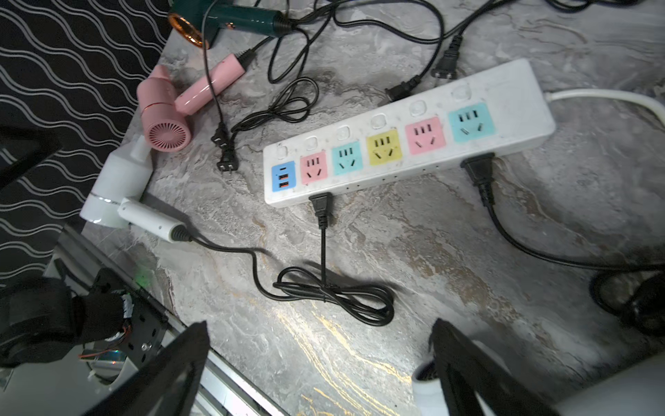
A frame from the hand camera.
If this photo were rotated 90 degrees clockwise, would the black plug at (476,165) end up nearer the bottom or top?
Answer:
bottom
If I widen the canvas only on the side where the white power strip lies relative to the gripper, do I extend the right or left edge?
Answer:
right
